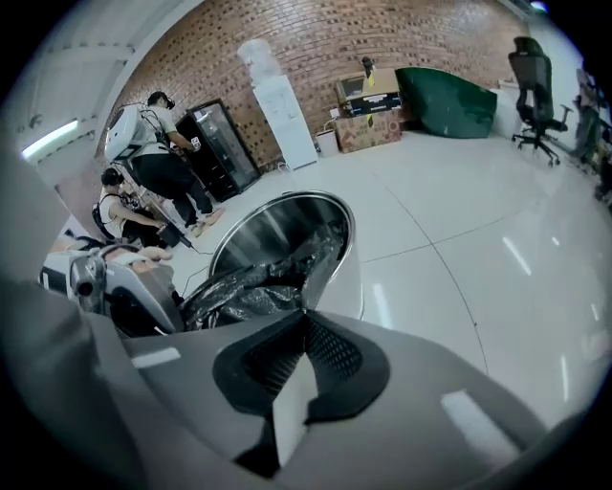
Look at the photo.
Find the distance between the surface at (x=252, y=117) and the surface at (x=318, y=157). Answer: About 36.0 inches.
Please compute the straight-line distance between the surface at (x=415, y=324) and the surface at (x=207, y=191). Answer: About 92.3 inches.
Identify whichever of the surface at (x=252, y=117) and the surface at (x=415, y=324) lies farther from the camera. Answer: The surface at (x=252, y=117).
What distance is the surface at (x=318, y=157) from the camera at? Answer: About 55.7 inches.
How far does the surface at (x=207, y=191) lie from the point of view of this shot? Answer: About 67.6 inches.
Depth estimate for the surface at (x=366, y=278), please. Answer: About 16.2 inches.
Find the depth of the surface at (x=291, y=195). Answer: About 9.8 inches.
